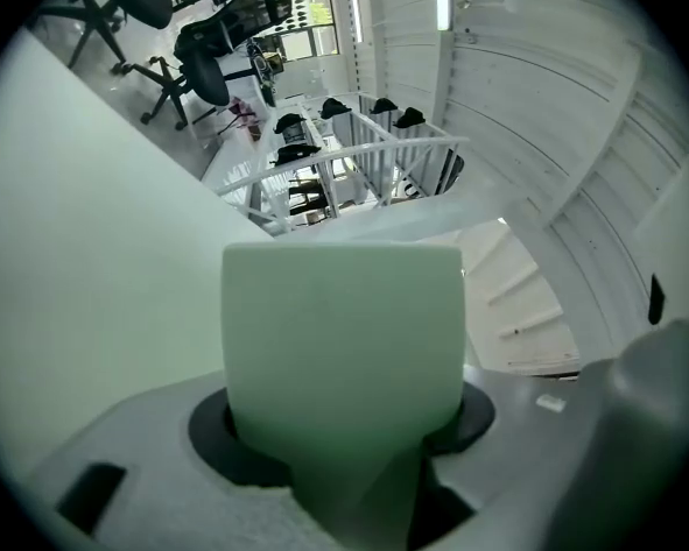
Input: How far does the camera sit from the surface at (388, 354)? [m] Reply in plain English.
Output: From the lens, the surface at (388, 354) is about 0.078 metres away.
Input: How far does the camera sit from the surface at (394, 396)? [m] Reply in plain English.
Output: From the lens, the surface at (394, 396) is about 0.079 metres away.
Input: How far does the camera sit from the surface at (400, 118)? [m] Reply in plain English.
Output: From the lens, the surface at (400, 118) is about 0.971 metres away.
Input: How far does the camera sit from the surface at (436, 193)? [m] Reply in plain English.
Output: From the lens, the surface at (436, 193) is about 1.351 metres away.
